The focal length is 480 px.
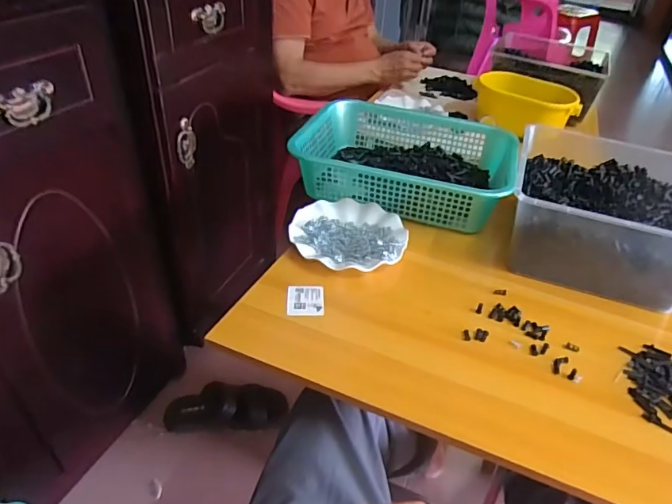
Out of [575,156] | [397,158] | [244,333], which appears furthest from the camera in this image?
[397,158]

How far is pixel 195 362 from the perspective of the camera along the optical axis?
3.761 ft

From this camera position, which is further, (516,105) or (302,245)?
(516,105)

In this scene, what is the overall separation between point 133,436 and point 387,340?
0.657m

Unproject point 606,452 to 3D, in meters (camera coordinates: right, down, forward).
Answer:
(0.301, 0.222, 0.511)

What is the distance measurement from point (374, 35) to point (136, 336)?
1.136 meters

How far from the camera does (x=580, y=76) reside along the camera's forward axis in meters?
1.212

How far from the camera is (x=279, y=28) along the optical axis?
126.5cm

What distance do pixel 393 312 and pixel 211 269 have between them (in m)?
0.583

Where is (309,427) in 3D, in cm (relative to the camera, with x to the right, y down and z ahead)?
(-3.1, 21.8, 59.5)

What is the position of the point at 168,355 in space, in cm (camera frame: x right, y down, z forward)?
(-36.6, 23.1, 108.2)

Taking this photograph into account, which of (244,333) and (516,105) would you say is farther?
(516,105)

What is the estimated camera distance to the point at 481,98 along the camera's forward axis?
1.146 metres

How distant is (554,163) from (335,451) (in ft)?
2.048

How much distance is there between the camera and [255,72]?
3.379 feet

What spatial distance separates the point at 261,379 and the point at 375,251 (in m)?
0.554

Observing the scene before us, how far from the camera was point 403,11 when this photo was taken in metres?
2.634

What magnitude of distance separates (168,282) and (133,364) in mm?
175

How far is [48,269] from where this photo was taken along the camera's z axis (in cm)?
73.7

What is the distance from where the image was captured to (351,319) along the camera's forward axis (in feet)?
2.131

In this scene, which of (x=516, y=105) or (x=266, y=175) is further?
(x=266, y=175)

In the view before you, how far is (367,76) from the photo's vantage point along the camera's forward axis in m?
1.303

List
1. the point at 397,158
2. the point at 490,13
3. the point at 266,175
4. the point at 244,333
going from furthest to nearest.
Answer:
the point at 490,13
the point at 266,175
the point at 397,158
the point at 244,333
